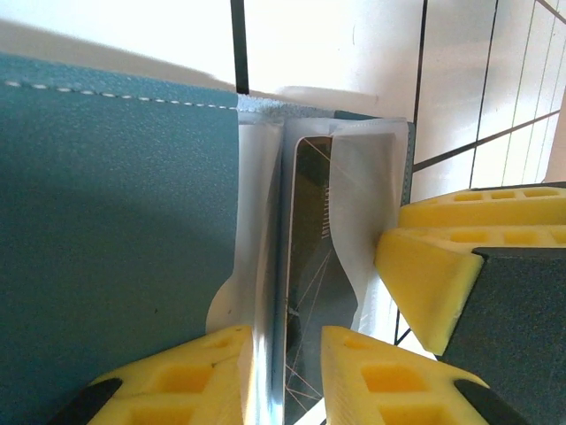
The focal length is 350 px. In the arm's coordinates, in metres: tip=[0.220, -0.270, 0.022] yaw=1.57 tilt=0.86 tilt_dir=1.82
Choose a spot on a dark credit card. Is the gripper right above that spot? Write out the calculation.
Dark credit card: at (309, 266)
Going straight down, the gripper lands at: (276, 336)
Error right in the picture ≈ 0.011 m
Error up in the picture ≈ 0.018 m
Picture right, in the arm's axes = (cos(yaw), sin(yaw)) = (cos(1.57), sin(1.57)) = (0.001, 1.000)
Picture up, in the arm's axes = (-sin(yaw), cos(yaw)) = (-1.000, 0.001)
Move = error right * picture right + error up * picture up = 0.011 * (0.001, 1.000) + 0.018 * (-1.000, 0.001) = (-0.018, 0.011) m
Goal = tip + move = (0.220, -0.270) + (-0.018, 0.011) = (0.202, -0.259) m
Length of the move = sqrt((-0.018)^2 + 0.011^2) = 0.021 m
Lined up (within 0.02 m)? 0.021 >= 0.02, so no
